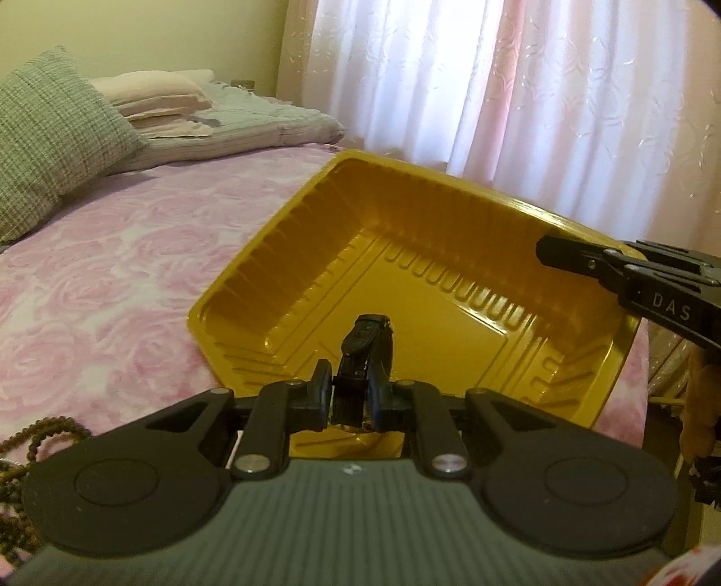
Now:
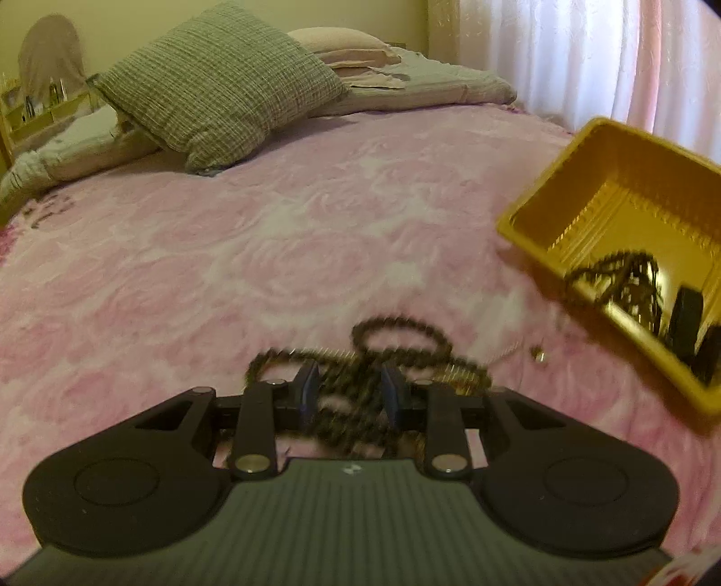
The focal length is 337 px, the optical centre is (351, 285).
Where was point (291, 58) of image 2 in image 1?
[85, 116]
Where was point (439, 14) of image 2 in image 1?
[291, 51]
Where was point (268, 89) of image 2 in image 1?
[55, 153]
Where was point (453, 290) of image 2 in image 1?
[131, 400]
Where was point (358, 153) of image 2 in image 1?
[128, 220]
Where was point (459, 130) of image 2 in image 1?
[254, 180]
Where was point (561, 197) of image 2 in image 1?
[285, 270]
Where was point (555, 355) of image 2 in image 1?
hidden
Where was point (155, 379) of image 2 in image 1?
out of view
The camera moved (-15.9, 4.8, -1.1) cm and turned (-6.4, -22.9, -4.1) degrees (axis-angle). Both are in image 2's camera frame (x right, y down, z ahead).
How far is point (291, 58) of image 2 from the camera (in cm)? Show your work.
Same point in image 1: (85, 116)
Lens distortion: too large to triangulate
Depth ≈ 54.6 cm
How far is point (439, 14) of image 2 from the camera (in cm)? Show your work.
Same point in image 1: (291, 51)
Lens distortion: too large to triangulate
Depth ≈ 155.9 cm
